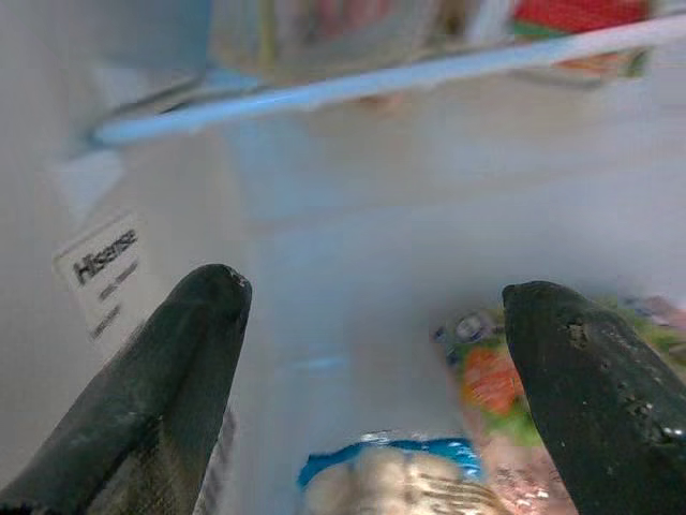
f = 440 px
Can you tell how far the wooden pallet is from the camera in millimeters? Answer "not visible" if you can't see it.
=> not visible
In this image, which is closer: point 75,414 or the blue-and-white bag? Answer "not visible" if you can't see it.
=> point 75,414
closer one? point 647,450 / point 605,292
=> point 647,450
